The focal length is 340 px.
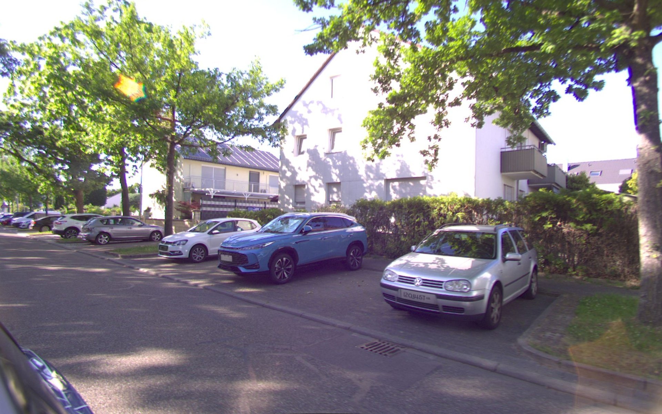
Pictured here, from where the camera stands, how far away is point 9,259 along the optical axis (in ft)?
39.6

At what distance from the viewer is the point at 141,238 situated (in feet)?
63.2

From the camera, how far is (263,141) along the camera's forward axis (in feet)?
50.4

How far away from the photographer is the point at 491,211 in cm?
990

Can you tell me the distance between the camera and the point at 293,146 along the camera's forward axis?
19.5 metres

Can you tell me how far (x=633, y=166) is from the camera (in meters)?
46.1

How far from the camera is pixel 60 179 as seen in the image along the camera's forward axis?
91.3 feet

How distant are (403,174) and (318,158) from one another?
5148 mm

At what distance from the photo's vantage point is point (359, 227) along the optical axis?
34.5 feet

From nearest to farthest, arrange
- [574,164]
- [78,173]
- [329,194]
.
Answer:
1. [329,194]
2. [78,173]
3. [574,164]

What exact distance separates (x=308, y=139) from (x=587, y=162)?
51555 millimetres

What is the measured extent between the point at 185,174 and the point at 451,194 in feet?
80.8

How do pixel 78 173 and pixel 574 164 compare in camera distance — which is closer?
pixel 78 173

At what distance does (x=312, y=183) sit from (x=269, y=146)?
13.1 ft

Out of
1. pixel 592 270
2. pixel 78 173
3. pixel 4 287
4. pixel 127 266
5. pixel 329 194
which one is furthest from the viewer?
pixel 78 173

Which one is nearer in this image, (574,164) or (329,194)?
(329,194)

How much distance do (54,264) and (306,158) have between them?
11.7 metres

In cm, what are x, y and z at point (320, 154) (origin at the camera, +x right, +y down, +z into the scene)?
(-31, -264, 1812)

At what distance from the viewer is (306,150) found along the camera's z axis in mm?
18638

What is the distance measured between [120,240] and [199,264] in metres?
9.75

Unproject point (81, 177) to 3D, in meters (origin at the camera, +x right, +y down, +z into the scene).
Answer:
(-18.36, -2.09, 25.84)

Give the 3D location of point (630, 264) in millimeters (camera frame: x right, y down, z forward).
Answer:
(7079, 1323, 8002)

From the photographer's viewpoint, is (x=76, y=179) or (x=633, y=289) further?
(x=76, y=179)
